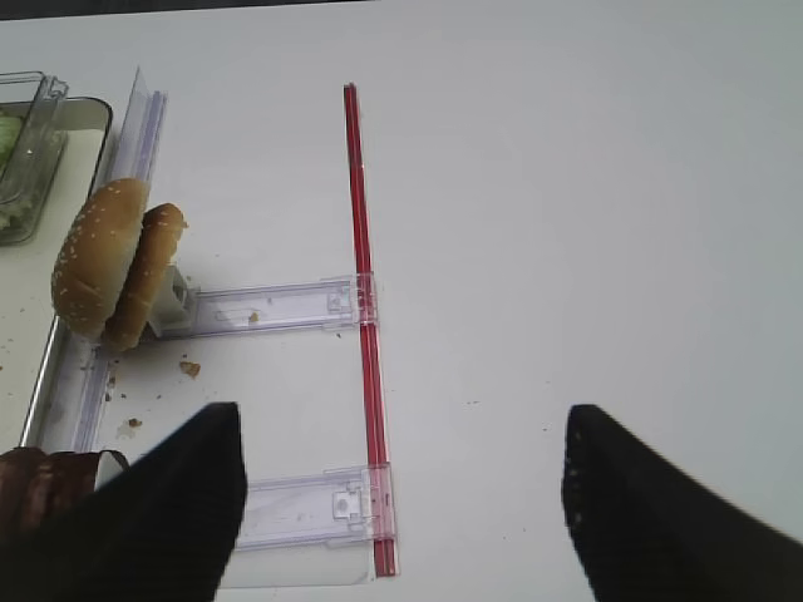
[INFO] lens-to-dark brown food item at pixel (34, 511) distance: 27 centimeters
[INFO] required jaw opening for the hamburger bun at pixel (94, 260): 4 centimeters
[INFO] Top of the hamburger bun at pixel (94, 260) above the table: 11 centimeters
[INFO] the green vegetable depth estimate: 45 centimeters
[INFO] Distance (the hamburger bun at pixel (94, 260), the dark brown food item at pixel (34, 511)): 12 centimeters
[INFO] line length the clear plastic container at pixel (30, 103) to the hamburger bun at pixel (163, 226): 22 centimeters
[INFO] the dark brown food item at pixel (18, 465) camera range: 28 centimeters
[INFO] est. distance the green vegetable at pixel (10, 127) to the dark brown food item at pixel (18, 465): 28 centimeters
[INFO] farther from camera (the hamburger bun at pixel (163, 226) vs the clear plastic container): the clear plastic container
